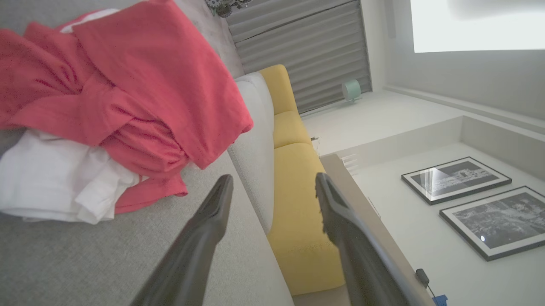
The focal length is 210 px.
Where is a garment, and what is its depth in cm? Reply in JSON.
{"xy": [121, 85], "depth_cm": 15.2}
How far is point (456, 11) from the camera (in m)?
1.96
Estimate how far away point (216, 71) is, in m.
0.19
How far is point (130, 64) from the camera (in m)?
0.15
